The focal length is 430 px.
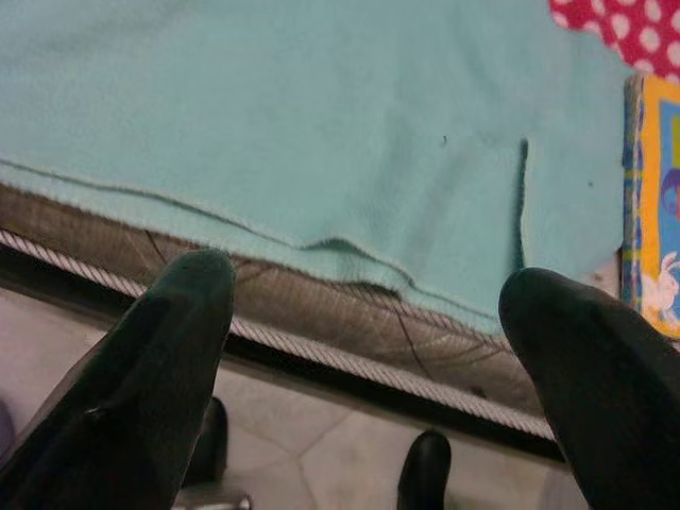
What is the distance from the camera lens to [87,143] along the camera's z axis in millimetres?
210

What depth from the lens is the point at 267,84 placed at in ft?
0.788

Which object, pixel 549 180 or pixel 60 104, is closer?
pixel 60 104

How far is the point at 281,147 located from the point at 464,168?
0.371ft

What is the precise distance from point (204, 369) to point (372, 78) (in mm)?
226

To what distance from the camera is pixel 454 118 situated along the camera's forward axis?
0.269 m

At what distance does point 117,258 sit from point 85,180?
5.0cm

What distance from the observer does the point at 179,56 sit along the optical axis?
23.0 centimetres

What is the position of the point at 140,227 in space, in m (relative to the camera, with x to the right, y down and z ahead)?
(-0.105, -0.015, 0.220)

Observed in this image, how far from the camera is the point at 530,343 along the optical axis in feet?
0.297

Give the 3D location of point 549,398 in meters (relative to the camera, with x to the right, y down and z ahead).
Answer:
(0.040, 0.028, 0.083)

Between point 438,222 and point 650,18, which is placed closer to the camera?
point 438,222

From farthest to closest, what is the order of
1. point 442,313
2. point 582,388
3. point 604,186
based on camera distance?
point 604,186, point 442,313, point 582,388

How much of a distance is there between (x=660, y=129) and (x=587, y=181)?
3.39 inches

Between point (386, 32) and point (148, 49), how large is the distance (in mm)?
142

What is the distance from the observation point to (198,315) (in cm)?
7.4

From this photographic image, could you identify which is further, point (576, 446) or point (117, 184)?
point (117, 184)

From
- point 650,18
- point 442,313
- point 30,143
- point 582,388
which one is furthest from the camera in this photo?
point 650,18

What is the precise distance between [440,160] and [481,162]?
29 millimetres

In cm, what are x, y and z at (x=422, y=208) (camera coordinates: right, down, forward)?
(4.6, -2.8, 24.9)

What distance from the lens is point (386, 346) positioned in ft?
0.893

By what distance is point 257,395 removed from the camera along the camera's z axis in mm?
659

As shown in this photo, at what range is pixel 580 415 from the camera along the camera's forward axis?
7.4cm
